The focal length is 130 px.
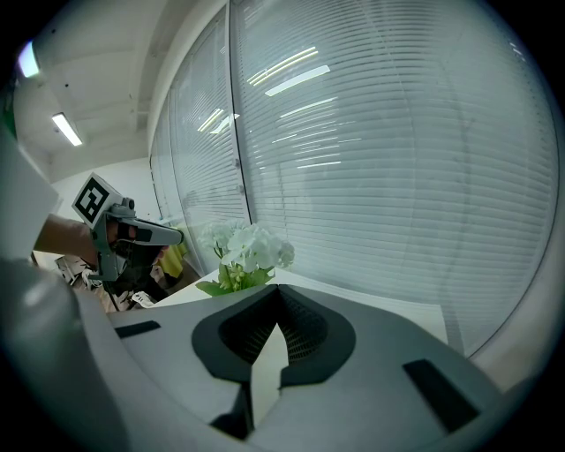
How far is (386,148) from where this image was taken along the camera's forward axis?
0.234 meters

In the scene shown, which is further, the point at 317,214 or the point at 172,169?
the point at 172,169

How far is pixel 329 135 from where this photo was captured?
299 millimetres

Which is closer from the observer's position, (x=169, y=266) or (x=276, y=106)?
(x=276, y=106)

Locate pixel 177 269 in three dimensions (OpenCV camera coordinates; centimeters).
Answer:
(-129.9, 62.5, 140.0)

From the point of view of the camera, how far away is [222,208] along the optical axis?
2.280ft

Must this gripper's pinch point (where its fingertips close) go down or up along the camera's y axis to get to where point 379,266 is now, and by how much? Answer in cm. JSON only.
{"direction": "down", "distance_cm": 7.6}

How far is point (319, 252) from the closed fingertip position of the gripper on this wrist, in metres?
0.354

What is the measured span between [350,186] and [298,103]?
0.924 ft

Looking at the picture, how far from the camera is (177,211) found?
4.468 feet

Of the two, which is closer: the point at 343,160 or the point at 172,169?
the point at 343,160

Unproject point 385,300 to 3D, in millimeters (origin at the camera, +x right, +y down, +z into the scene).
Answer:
(300, 228, 288)

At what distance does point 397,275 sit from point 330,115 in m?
0.473

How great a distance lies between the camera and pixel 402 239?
26.5 cm

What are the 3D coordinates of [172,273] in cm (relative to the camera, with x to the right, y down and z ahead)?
(-134.2, 65.9, 134.0)

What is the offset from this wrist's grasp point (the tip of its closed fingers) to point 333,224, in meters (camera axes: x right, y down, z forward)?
(0.162, -0.042, 0.265)

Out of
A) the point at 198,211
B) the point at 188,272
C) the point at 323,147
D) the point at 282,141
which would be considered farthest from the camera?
the point at 188,272

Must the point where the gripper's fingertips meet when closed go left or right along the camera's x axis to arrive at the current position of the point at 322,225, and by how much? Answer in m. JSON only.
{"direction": "right", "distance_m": 0.136}

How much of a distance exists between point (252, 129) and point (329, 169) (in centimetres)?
32.4

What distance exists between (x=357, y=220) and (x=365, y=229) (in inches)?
1.29

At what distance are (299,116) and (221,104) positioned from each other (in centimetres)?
42.9

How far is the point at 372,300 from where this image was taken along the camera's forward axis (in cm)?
30.3

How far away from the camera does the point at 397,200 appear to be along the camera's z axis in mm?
252

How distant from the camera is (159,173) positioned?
1742 mm

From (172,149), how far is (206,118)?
0.811 m

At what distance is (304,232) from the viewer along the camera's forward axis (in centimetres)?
44.0

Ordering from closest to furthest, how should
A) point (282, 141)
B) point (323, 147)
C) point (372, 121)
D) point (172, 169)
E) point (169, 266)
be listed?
point (372, 121), point (323, 147), point (282, 141), point (172, 169), point (169, 266)
